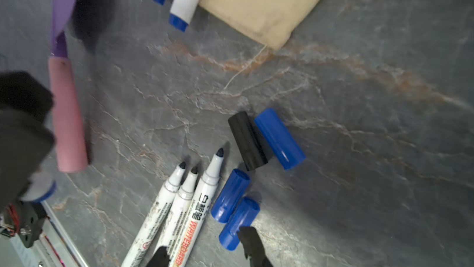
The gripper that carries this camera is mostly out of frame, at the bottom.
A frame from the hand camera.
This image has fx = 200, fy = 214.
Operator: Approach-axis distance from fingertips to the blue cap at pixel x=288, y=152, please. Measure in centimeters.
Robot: 3.5cm
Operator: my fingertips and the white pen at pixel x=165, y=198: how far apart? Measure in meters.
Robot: 0.068m
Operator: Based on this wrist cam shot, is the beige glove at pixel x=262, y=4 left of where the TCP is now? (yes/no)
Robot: No
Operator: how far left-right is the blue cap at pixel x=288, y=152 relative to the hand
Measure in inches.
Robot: Right 1.8in
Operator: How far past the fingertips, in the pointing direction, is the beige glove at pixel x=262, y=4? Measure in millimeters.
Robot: 71mm
